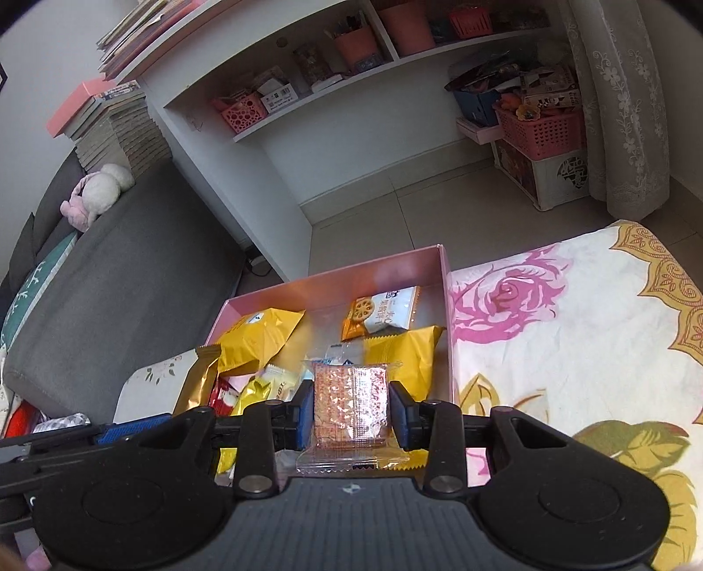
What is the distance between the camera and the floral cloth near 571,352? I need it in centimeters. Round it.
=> 20 centimeters
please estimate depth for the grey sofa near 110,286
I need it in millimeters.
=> 556 millimeters
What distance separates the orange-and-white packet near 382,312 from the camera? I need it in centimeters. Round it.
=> 28 centimeters
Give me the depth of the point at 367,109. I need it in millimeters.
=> 873 millimeters
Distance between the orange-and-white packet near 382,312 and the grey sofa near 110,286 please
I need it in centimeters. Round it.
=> 61 centimeters
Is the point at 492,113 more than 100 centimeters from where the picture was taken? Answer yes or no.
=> no
